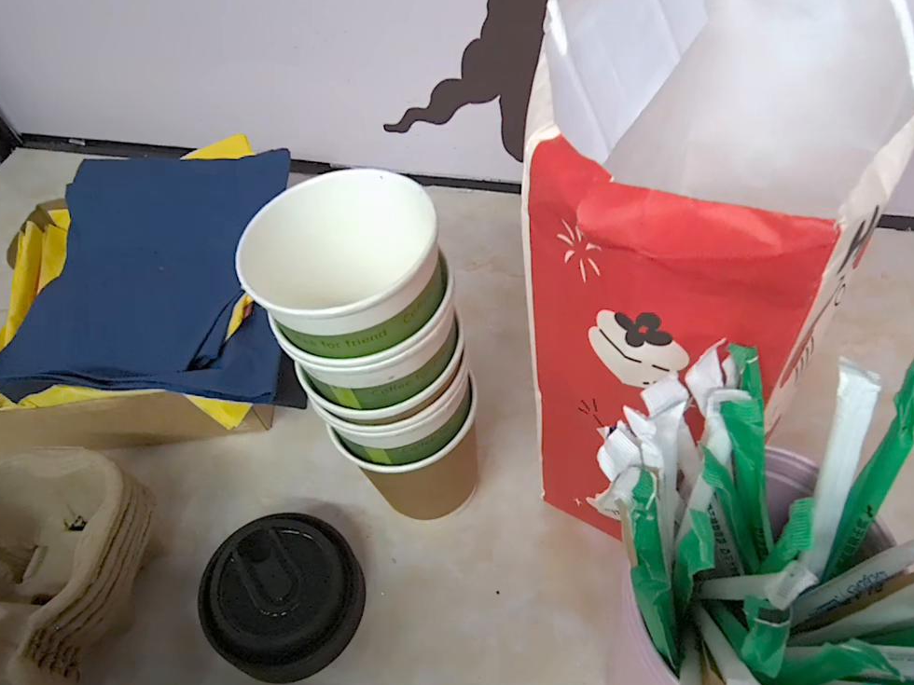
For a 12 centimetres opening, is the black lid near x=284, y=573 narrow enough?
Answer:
Yep.
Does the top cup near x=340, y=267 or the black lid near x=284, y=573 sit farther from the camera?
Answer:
The more distant is the black lid.
